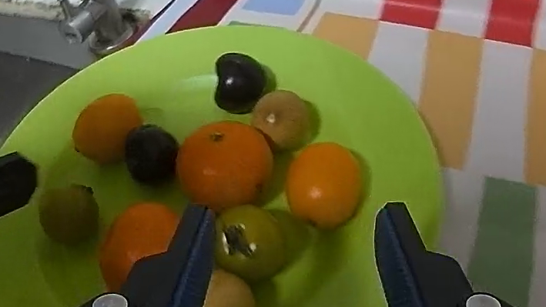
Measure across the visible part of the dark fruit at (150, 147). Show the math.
Real size ≈ 2.7 cm
Endpoints: (150, 125), (150, 184)
Size in the image = 184 − 125 = 59 px
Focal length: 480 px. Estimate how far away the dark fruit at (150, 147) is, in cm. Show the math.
Distance from the camera = focal length × real size ÷ size in the image = 480 × 2.7 ÷ 59 = 22.0 cm
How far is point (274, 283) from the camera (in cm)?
17.4
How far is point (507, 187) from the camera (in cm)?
20.3
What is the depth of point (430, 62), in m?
0.273
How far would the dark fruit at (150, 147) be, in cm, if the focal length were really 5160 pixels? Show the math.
Distance from the camera = focal length × real size ÷ size in the image = 5160 × 2.7 ÷ 59 = 236.1 cm
